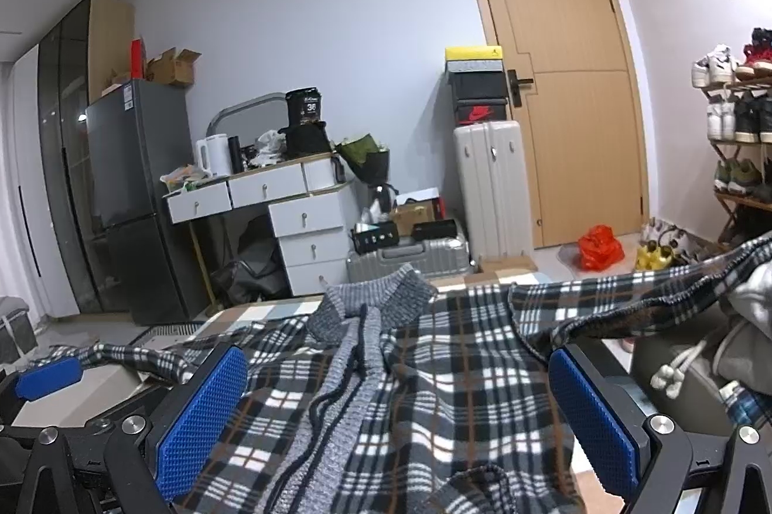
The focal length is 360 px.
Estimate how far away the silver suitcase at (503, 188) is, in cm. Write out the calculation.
Physical span ≈ 28.0 cm
Edge pixels: (462, 194), (527, 186)
Span in pixels = sqrt((527 - 462)^2 + (194 - 186)^2) = 65 px
Distance from the camera = focal length * physical span / span in pixels = 360 * 28.0 / 65 = 155.1 cm
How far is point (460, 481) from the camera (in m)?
0.233
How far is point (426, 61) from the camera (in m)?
1.783
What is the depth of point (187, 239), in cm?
183.7
